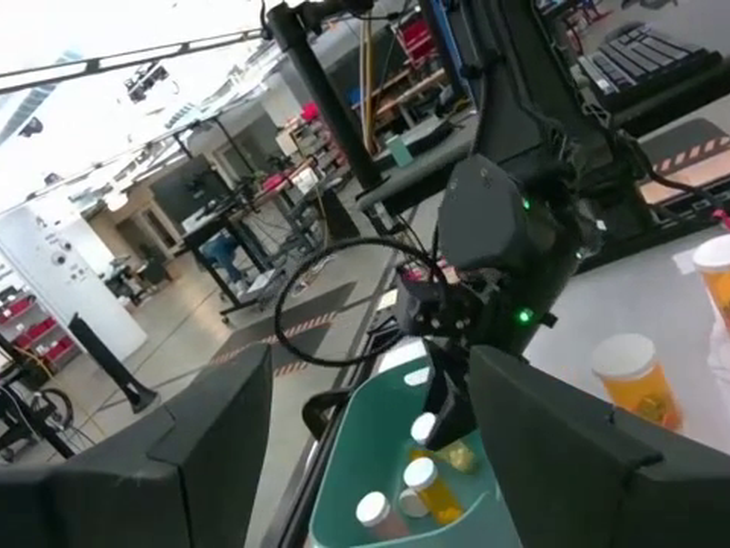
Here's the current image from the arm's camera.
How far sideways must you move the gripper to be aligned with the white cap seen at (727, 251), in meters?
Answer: right by 0.305 meters
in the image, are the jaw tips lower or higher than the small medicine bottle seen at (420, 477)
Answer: higher
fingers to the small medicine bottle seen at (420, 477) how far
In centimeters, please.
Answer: about 31.1 centimeters
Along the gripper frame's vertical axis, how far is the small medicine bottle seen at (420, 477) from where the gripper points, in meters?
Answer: down by 0.221 meters
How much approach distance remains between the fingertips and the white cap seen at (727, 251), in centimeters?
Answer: about 27.5 centimeters
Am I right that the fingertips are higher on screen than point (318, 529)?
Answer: yes
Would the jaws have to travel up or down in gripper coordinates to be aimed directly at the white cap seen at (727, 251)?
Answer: down
